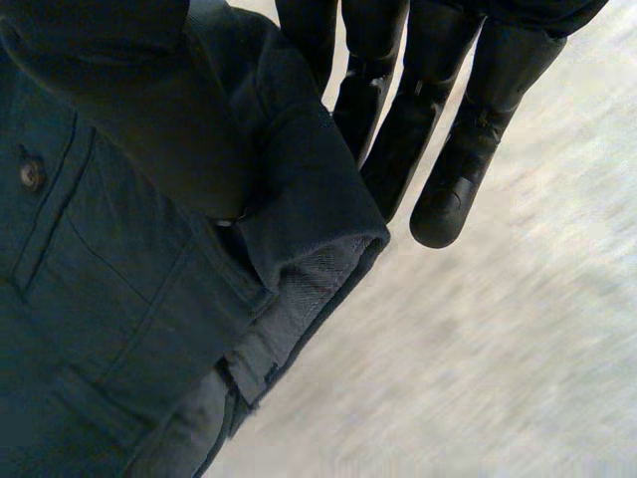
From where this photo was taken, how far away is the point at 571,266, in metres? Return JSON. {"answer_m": 0.492}
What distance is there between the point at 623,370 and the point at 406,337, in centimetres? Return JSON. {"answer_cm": 24.8}
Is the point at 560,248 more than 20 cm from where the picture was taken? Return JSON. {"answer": true}
